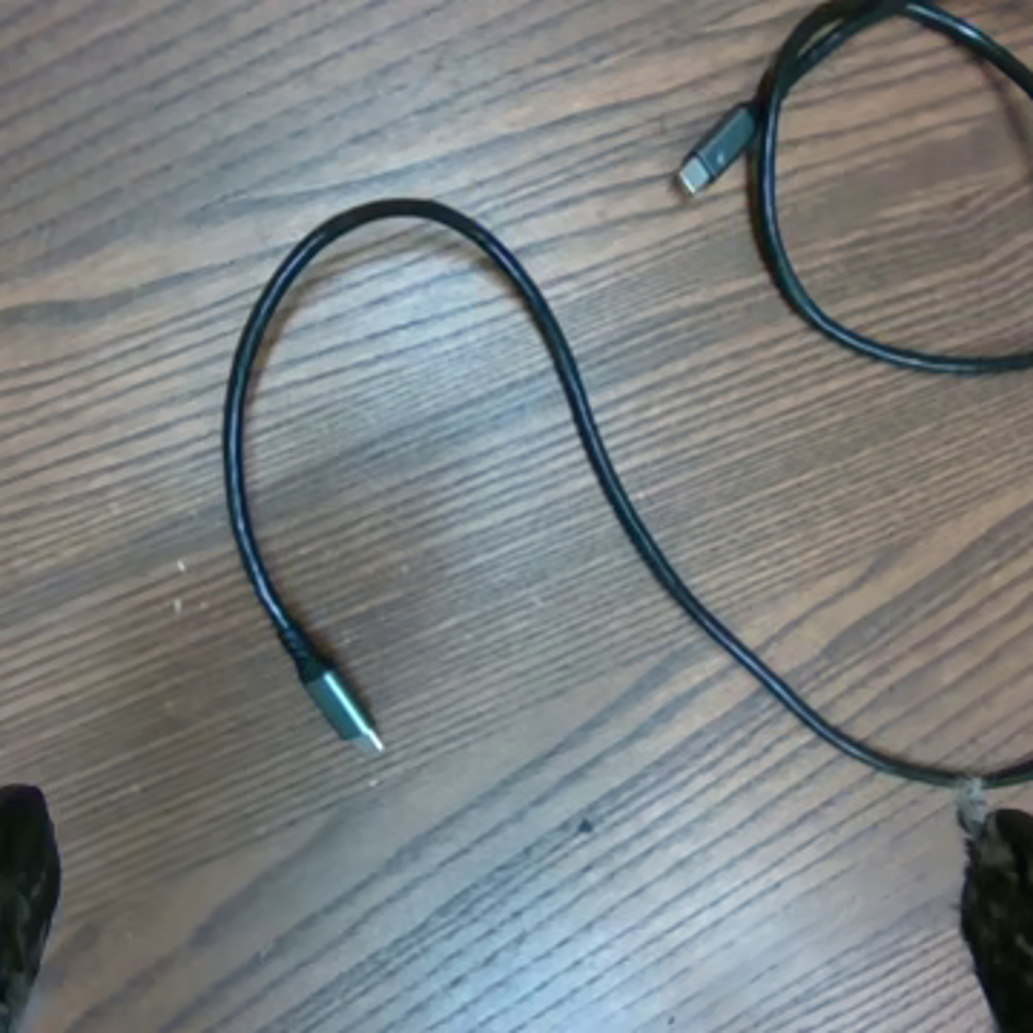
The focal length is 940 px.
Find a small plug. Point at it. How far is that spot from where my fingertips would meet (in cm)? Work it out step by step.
Where the fingertips would meet: pixel (515, 848), depth ≈ 9.5 cm
Small plug: pixel (724, 144), depth ≈ 26.5 cm
Forward = object depth − fingertip depth = 26.5 − 9.5 = 17.0 cm
Right of the fingertips ≈ 5.8 cm
Down from the fingertips ≈ -14.0 cm
Straight-line distance = √(forward² + right² + down²) = √(17.0² + 5.8² + (-14.0)²) = 22.8 cm
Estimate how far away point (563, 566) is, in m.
0.27
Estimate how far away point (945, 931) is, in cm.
29.6
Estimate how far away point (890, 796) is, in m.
0.29
